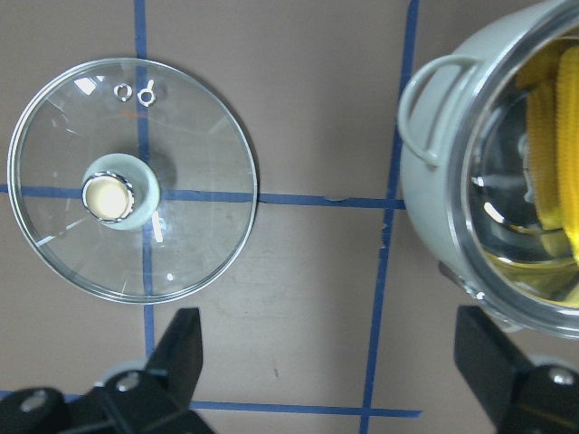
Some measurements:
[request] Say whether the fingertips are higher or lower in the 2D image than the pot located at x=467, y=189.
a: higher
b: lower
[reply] b: lower
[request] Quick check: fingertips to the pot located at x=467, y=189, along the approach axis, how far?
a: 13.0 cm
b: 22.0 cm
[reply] a: 13.0 cm
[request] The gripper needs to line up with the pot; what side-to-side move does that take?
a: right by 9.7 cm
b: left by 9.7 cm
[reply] a: right by 9.7 cm
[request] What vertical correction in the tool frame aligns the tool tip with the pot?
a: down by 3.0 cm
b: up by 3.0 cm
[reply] b: up by 3.0 cm
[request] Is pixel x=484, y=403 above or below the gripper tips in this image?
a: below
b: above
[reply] a: below
